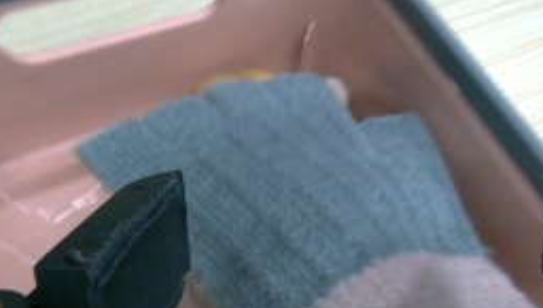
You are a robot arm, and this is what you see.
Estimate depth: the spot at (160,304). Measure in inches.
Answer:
I'd say 3.4 in.
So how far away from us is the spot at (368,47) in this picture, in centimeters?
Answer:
Maybe 19.7 cm.
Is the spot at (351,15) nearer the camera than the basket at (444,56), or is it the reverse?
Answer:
Closer: the basket at (444,56)
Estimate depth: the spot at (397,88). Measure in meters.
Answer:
It's 0.187 m away.
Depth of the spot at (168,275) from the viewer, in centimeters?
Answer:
8.8 cm or so.
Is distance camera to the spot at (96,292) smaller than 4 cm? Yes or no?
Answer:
No
